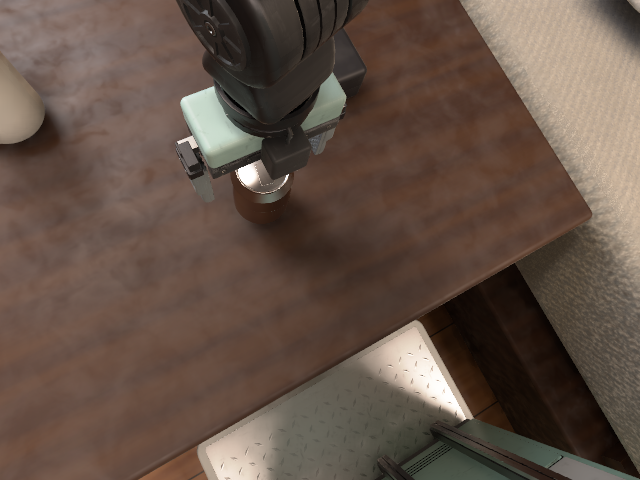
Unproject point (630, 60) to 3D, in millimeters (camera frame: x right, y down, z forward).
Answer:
(511, -295, 706)

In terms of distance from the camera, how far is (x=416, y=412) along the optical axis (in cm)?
98.1

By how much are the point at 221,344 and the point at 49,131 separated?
32.9 centimetres

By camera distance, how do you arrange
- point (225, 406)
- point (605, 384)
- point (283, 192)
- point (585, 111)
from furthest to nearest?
point (605, 384) → point (585, 111) → point (225, 406) → point (283, 192)

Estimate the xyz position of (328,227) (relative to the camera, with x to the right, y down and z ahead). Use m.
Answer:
(0.011, -0.016, 0.543)

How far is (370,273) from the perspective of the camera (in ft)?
1.766

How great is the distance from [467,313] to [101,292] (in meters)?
0.834

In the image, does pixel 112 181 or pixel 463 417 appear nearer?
pixel 112 181

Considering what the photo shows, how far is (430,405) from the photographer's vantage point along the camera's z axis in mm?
989

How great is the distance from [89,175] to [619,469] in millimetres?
1091

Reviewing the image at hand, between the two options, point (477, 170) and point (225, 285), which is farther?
point (477, 170)

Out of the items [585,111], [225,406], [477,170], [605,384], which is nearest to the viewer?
[225,406]

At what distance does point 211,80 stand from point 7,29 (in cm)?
25.5

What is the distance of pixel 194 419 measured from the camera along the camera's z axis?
47.2 centimetres

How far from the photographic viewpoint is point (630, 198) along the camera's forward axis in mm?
646

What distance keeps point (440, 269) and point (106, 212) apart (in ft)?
1.365

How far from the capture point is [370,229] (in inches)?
21.70

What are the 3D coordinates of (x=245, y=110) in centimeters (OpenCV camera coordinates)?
(-4.7, -8.2, 27.2)

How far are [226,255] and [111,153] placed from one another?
7.40 inches

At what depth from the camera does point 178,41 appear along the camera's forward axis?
1.864 ft

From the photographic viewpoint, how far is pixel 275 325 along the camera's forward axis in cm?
50.7

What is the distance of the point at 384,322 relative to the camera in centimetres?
52.7

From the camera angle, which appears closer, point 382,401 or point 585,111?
point 585,111
